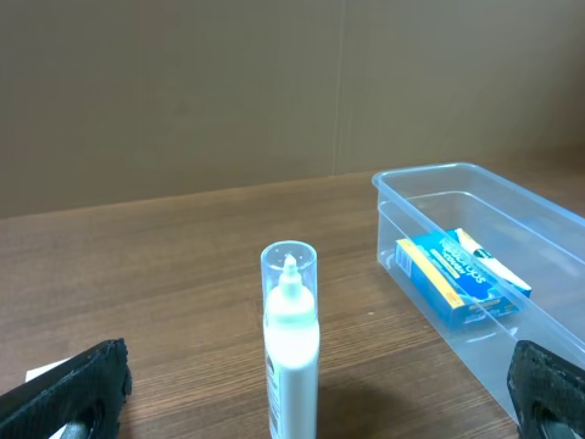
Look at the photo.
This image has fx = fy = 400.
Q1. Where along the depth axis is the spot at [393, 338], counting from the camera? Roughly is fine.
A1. about 13 inches

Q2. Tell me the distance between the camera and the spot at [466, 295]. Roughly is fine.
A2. about 11 inches

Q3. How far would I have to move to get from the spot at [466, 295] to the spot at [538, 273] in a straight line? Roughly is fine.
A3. about 5 inches

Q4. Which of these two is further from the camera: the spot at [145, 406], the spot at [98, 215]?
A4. the spot at [98, 215]

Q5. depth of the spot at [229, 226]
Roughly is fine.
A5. about 21 inches

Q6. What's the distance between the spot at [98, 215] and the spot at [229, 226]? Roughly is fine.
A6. about 7 inches

